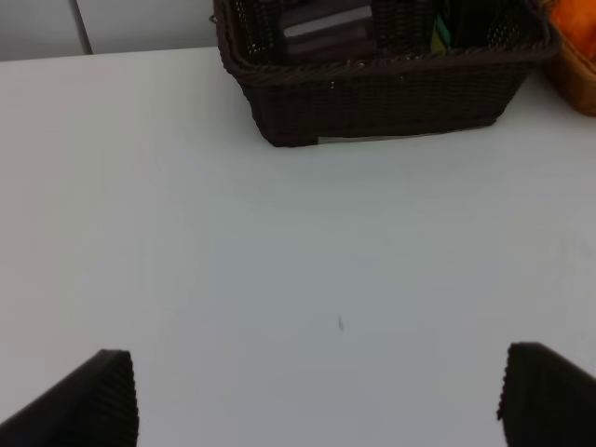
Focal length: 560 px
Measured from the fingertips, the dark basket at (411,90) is 404mm away.
